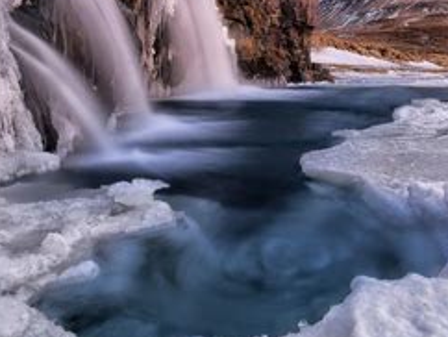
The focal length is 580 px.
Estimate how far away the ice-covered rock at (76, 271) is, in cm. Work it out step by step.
Endpoints: (57, 278), (99, 267)
Real size: about 31.4 cm
Apparent size = sqrt((99 - 57)^2 + (278 - 267)^2) = 43 px
Distance = focal length * real size / apparent size = 580 * 31.4 / 43 = 423.5 cm
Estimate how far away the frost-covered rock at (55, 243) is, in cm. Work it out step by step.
Endpoints: (40, 246), (70, 246)
Real size: about 23.1 cm
Apparent size = 70 - 40 = 30 px
Distance = focal length * real size / apparent size = 580 * 23.1 / 30 = 446.6 cm
